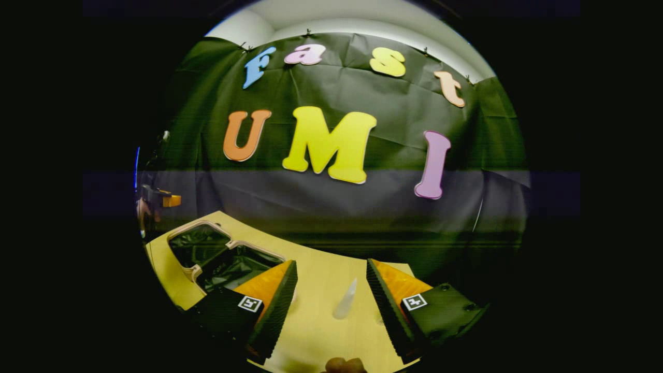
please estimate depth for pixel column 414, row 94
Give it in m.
0.585 meters
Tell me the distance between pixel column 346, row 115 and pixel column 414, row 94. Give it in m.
0.372 meters
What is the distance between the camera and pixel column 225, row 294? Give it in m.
0.075 meters
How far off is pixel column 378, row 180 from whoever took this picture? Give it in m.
0.738 meters
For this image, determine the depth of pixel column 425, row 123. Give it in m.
0.620 meters
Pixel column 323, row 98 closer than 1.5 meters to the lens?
Yes
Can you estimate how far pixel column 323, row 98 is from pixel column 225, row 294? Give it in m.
0.884 meters
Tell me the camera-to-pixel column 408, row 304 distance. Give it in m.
0.069 meters
